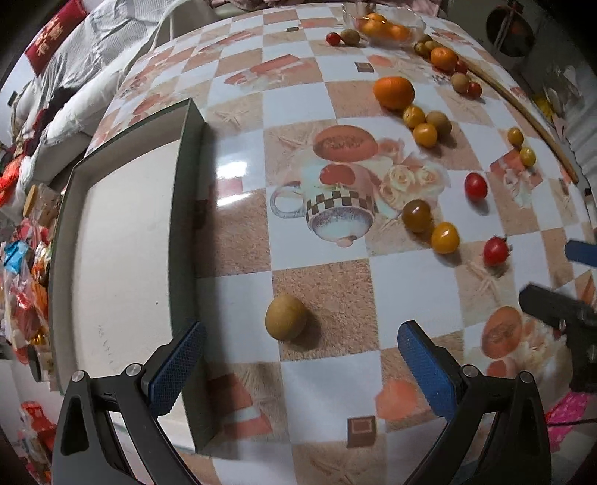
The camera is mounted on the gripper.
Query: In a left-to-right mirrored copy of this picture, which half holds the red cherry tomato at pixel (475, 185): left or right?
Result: left
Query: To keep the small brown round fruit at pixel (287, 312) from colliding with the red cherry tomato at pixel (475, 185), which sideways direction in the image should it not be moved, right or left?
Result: right
